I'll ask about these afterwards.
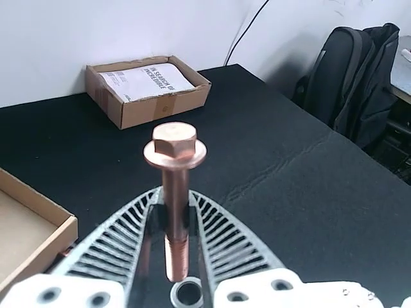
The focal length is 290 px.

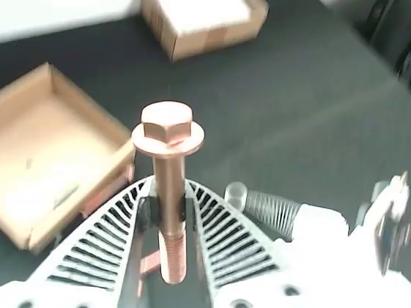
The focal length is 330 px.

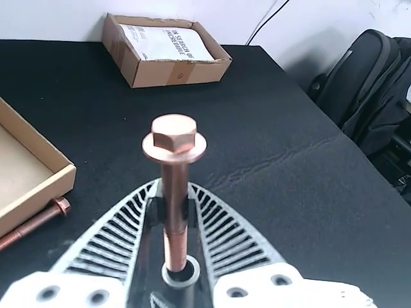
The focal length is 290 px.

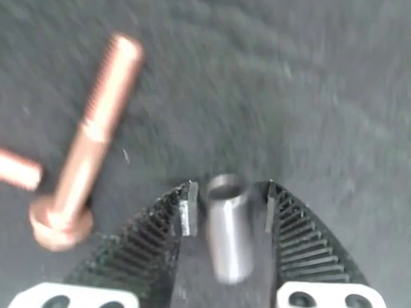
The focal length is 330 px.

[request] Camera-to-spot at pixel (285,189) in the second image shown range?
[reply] I'd estimate 0.489 m.
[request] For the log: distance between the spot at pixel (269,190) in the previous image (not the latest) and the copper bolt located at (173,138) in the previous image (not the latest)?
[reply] My estimate is 0.334 m.
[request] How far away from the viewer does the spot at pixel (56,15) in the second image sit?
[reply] Roughly 0.485 m from the viewpoint.
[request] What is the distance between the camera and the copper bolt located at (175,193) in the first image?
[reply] That's 0.114 m.
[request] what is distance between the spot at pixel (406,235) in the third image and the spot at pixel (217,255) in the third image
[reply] approx 0.549 m
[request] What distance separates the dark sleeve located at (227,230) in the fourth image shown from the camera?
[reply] The depth is 0.118 m.
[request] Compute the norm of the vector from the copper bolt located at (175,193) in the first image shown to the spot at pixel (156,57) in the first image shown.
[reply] 0.543 m or so.
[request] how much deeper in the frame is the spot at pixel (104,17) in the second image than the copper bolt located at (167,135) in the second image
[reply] The gap is 0.439 m.
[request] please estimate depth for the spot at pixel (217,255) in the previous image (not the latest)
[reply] I'd say 0.090 m.
